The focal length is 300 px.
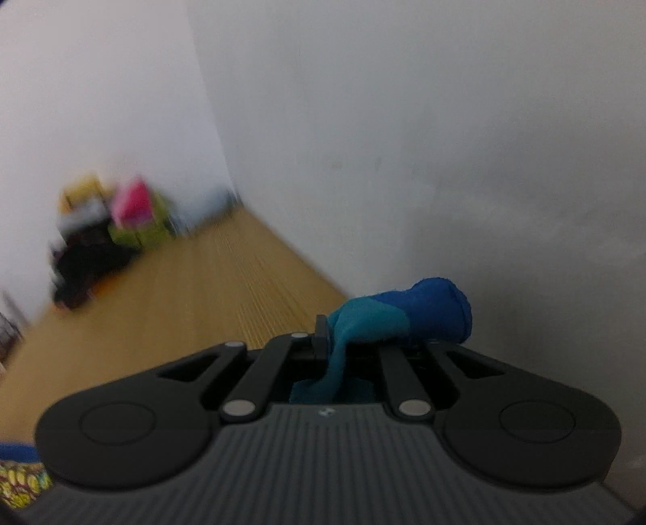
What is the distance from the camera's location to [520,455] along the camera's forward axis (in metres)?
0.041

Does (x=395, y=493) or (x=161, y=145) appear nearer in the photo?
(x=395, y=493)

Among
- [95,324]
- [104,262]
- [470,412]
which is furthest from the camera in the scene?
[104,262]

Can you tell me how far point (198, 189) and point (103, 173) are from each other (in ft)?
1.385

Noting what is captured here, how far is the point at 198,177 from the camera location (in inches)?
41.37

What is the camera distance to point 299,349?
100mm

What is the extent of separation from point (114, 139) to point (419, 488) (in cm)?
130.7

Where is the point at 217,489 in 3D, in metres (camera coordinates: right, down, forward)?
(-0.019, 0.036, 0.038)

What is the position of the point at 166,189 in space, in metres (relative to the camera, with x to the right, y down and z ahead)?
(-0.639, -0.341, 1.021)

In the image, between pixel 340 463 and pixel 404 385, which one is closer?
pixel 340 463

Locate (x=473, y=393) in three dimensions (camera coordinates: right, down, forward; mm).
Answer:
(34, 28, 62)

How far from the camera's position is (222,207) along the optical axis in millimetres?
1019

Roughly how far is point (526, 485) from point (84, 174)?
1.371 meters

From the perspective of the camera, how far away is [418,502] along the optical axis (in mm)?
36

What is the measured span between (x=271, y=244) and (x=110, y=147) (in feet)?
2.973

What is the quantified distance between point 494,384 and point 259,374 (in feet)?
0.201

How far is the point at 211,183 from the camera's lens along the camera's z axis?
42.44 inches

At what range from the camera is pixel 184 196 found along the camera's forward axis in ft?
3.481

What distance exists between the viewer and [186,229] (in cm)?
92.2

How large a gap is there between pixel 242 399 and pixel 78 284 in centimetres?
87.7

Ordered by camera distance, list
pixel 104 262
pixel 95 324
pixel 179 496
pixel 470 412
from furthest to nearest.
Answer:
1. pixel 104 262
2. pixel 95 324
3. pixel 470 412
4. pixel 179 496

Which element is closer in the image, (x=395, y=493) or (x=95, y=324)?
(x=395, y=493)

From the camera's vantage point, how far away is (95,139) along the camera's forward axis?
2.678 ft
